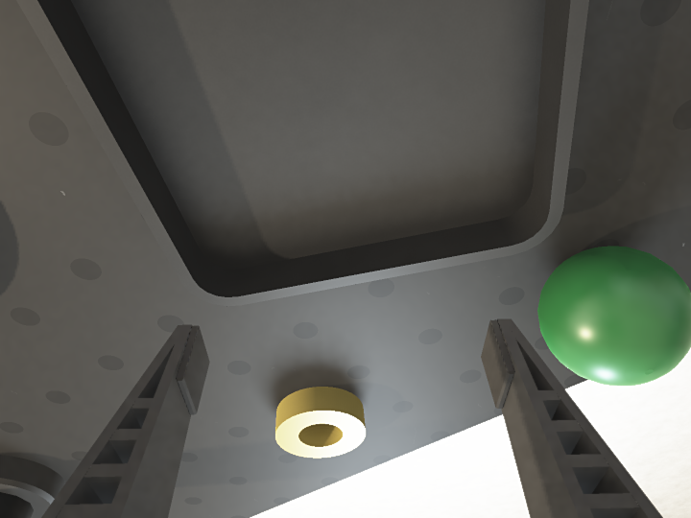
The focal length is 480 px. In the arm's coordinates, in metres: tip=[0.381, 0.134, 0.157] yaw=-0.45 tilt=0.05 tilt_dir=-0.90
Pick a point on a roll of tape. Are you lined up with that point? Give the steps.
Roll of tape: at (320, 411)
Going straight down, the gripper lands at: (328, 134)
Offset right in the picture ≈ -0.013 m
Offset up in the picture ≈ -0.194 m
Picture right, in the arm's axes = (cos(yaw), sin(yaw)) = (cos(-0.45), sin(-0.45)) = (0.900, -0.435)
Picture up, in the arm's axes = (-sin(yaw), cos(yaw)) = (0.435, 0.900)
Move = offset right * picture right + offset up * picture up = -0.013 * (0.900, -0.435) + (-0.194) * (0.435, 0.900) = (-0.096, -0.169) m
Goal = tip + move = (0.381, 0.134) + (-0.096, -0.169) = (0.285, -0.035) m
Distance to move = sqrt((-0.096)^2 + (-0.169)^2) = 0.194 m
Lined up (within 0.02 m)? 0.194 >= 0.02, so no
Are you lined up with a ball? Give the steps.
Ball: at (616, 316)
Going straight down, the gripper lands at: (328, 134)
Offset right in the picture ≈ 0.128 m
Offset up in the picture ≈ -0.069 m
Picture right, in the arm's axes = (cos(yaw), sin(yaw)) = (cos(-0.45), sin(-0.45)) = (0.900, -0.435)
Picture up, in the arm's axes = (-sin(yaw), cos(yaw)) = (0.435, 0.900)
Move = offset right * picture right + offset up * picture up = 0.128 * (0.900, -0.435) + (-0.069) * (0.435, 0.900) = (0.085, -0.118) m
Goal = tip + move = (0.381, 0.134) + (0.085, -0.118) = (0.466, 0.016) m
Distance to move = sqrt(0.085^2 + (-0.118)^2) = 0.145 m
Lined up (within 0.02 m)? 0.145 >= 0.02, so no
